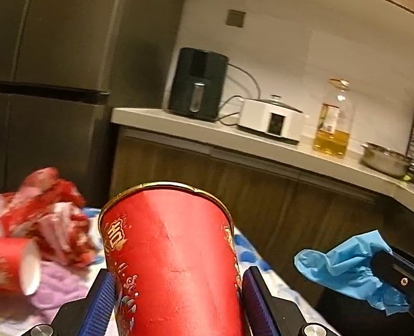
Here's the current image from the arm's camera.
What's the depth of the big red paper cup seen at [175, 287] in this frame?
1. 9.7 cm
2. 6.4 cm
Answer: 1
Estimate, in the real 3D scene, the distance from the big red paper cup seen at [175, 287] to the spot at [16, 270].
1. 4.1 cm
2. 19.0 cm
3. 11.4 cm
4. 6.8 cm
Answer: 2
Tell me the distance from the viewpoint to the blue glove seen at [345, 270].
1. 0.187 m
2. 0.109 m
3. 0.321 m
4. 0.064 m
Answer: 1
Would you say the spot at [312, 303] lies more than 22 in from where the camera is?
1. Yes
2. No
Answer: 1
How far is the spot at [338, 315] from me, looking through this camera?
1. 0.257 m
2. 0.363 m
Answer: 2
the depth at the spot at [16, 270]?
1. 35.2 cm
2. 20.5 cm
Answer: 2
